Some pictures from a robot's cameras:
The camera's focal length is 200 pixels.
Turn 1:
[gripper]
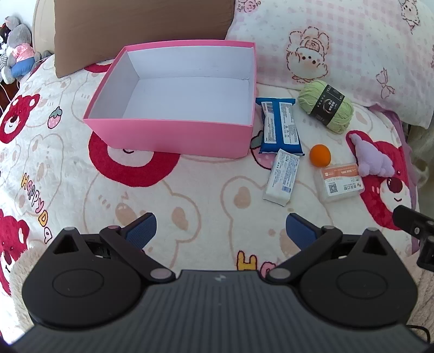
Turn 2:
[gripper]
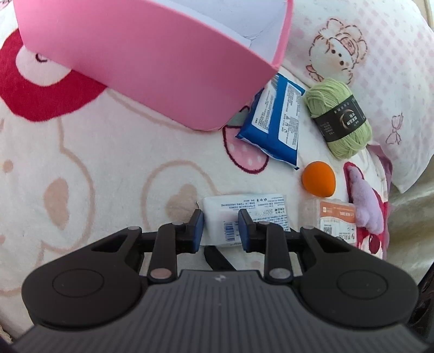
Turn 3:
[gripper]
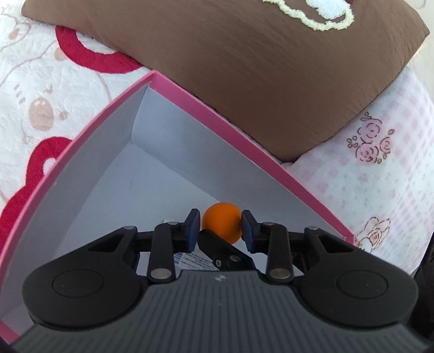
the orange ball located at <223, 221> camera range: 5 in
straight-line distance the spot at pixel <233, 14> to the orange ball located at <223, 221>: 8 in
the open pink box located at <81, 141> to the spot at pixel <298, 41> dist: 9 in
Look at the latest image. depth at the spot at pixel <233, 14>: 7 in
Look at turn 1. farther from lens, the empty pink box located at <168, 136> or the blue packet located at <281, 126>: The blue packet
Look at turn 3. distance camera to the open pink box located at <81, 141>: 4 in
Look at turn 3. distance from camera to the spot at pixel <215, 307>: 2 in
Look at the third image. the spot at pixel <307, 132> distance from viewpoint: 10 in
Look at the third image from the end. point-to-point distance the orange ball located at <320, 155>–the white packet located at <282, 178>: 3 in
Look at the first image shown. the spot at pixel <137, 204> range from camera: 13 in
